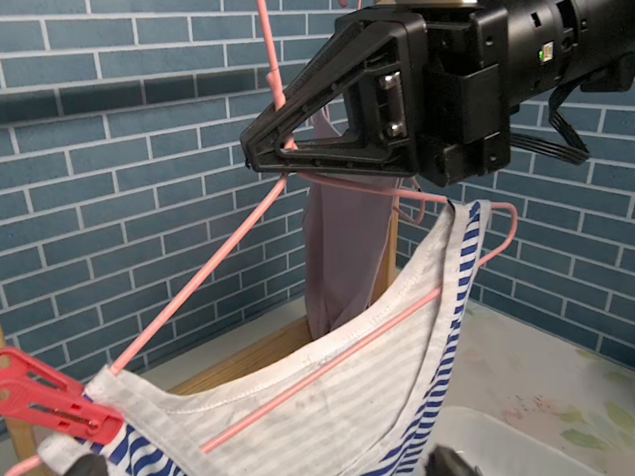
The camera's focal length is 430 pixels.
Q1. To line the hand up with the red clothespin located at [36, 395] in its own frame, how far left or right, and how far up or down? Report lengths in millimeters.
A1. left 84mm, down 41mm

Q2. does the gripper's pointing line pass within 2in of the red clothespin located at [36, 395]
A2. no

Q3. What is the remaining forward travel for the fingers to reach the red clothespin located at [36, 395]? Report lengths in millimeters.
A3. 51mm

